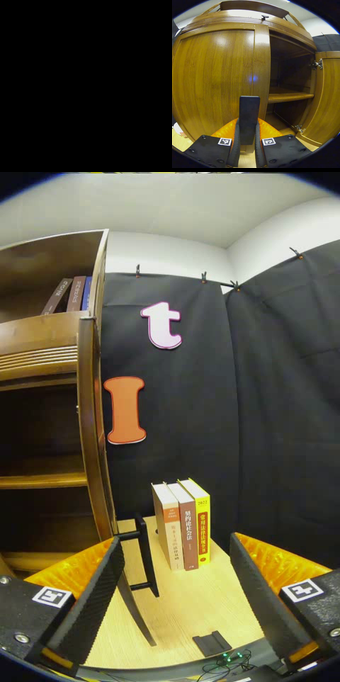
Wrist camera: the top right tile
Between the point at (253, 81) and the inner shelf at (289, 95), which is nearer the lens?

The point at (253, 81) sits closer.

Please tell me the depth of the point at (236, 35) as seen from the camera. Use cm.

It's about 13.1 centimetres away.

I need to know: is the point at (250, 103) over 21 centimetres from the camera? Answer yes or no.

No

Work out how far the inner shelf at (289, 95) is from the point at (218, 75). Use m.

Roughly 0.242 metres.

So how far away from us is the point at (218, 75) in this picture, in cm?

13.8 centimetres from the camera.

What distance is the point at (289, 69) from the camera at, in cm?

About 45.3 centimetres.

